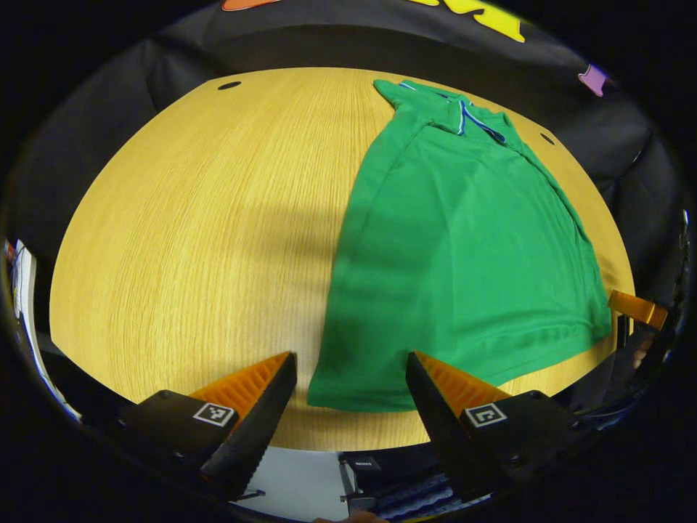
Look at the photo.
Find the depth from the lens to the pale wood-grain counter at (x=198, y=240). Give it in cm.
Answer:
15.2 cm
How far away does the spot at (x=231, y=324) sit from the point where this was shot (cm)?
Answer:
13.1 cm
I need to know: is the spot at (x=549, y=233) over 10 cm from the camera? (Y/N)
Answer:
Y
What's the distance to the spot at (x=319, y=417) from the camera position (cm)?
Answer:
11.5 cm
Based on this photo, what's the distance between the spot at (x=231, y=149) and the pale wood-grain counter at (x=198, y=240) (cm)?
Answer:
12.6 cm
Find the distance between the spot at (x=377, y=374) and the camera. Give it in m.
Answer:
0.126 m
